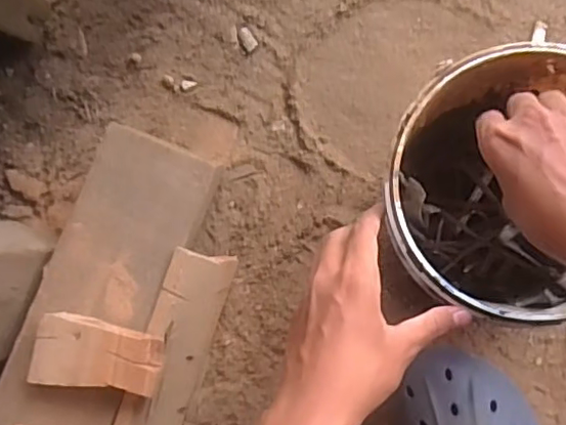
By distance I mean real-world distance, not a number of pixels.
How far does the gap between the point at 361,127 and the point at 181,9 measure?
0.725 feet

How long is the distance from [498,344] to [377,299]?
25.4cm

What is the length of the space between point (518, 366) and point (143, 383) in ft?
1.102

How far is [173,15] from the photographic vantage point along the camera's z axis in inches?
24.80

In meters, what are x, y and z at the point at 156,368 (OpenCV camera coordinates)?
(-0.104, 0.128, 0.507)

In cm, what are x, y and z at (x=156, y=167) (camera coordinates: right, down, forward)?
(-10.9, -3.9, 53.3)

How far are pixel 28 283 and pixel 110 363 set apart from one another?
11.4cm

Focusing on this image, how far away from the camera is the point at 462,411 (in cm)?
50.9

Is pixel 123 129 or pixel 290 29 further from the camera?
pixel 290 29

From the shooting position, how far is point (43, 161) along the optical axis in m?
0.636

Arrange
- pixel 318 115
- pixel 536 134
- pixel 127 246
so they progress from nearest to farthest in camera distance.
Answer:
pixel 536 134
pixel 127 246
pixel 318 115

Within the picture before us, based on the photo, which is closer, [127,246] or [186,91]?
[127,246]

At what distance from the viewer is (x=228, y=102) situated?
0.616m

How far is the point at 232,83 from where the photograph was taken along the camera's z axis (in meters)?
0.616

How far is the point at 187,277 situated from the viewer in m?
0.530

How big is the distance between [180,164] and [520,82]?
0.288 meters

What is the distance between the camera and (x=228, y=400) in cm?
59.7

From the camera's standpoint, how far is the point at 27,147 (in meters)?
0.645

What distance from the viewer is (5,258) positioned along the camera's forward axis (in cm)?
49.4

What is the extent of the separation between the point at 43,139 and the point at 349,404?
1.501ft

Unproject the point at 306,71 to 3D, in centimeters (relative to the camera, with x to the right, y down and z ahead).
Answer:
(2.4, -13.9, 60.3)

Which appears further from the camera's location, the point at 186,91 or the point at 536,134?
the point at 186,91

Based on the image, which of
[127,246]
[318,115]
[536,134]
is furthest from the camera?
[318,115]
